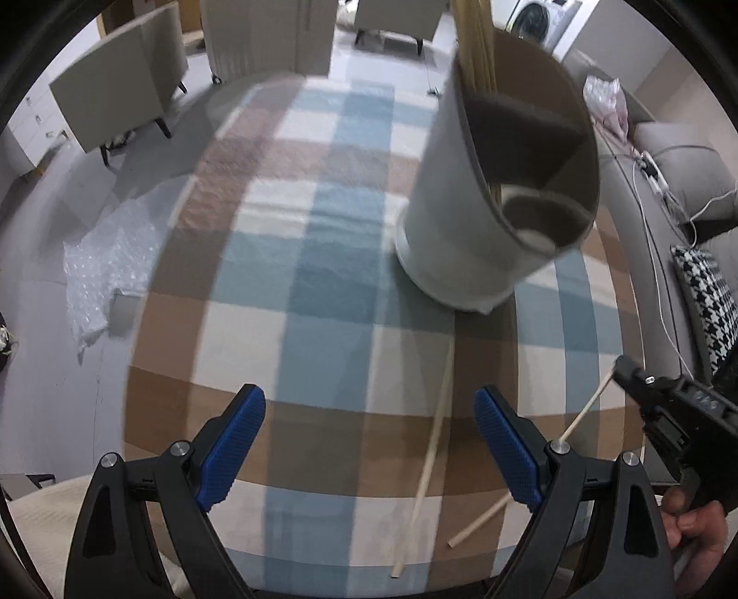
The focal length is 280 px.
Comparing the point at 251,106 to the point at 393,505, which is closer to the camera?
the point at 393,505

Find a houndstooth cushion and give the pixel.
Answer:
(705, 299)

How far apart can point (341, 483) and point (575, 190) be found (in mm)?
251

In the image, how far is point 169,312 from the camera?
18.1cm

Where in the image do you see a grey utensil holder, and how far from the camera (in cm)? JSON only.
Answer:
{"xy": [465, 202], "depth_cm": 12.0}

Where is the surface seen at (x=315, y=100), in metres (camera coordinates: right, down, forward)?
(-0.066, -0.268, 0.277)

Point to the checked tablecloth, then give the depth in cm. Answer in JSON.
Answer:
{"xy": [322, 276], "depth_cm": 20.9}

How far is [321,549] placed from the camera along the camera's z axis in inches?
5.90

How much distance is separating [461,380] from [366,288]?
9.9cm

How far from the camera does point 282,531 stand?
0.150 m

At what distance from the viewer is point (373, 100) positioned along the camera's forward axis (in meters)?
0.292

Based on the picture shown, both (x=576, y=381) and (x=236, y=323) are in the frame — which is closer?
(x=236, y=323)

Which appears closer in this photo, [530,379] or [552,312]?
[530,379]

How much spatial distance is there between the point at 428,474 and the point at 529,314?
163mm

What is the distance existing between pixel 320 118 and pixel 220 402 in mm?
304

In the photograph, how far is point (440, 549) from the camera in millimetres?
159

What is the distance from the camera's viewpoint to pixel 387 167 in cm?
25.4

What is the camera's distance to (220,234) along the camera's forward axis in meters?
0.206

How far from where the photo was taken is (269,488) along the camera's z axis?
0.522 feet

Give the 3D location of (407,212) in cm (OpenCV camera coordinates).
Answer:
(2.8, -7.3, 19.2)
